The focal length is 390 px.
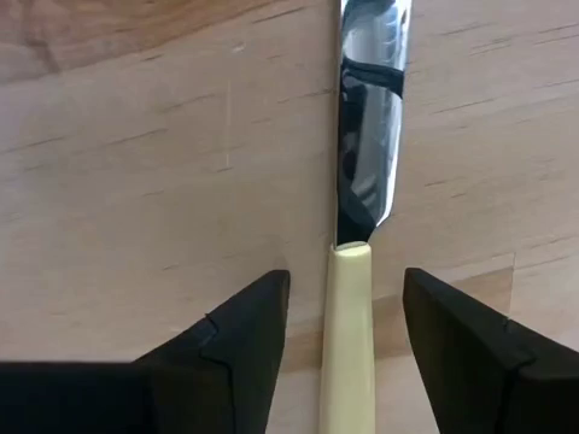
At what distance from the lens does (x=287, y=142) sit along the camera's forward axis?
0.300ft

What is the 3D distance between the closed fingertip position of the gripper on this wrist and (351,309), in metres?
0.006

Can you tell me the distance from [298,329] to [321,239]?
0.101 ft

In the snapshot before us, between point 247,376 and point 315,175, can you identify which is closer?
point 247,376

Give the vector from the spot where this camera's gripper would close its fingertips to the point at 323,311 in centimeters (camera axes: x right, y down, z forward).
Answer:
(-0.6, 0.7, 0.5)

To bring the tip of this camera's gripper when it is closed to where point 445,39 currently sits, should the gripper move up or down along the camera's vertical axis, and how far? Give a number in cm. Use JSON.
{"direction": "up", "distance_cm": 6.0}

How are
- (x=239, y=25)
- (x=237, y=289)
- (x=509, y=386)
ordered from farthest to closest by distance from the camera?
(x=237, y=289)
(x=239, y=25)
(x=509, y=386)

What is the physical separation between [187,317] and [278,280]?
0.03 m

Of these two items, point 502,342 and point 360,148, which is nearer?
point 502,342

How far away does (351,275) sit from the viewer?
10.5 cm

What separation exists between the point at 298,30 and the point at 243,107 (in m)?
0.02

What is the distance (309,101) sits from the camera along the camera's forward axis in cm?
8.8

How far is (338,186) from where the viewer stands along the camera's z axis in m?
0.10

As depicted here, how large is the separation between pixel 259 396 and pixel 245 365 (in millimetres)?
16

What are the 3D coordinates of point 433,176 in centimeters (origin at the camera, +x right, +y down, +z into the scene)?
(3.7, -1.0, 9.8)

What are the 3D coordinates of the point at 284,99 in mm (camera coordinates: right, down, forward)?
(-1, -26, 87)

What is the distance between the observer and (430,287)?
0.09 m

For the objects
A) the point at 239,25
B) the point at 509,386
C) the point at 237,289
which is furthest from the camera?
the point at 237,289

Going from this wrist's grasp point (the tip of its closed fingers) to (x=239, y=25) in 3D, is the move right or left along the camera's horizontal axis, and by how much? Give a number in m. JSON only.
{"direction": "left", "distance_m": 0.027}

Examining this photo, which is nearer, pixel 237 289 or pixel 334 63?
pixel 334 63

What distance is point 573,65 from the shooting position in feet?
0.28

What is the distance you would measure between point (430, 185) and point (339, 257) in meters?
0.03

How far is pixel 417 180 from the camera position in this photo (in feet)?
0.32

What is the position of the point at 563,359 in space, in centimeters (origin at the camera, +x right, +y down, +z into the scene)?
(4.4, 2.3, 5.9)

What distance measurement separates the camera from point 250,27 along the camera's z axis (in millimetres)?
81

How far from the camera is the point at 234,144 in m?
0.09

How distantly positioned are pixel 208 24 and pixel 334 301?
0.245ft
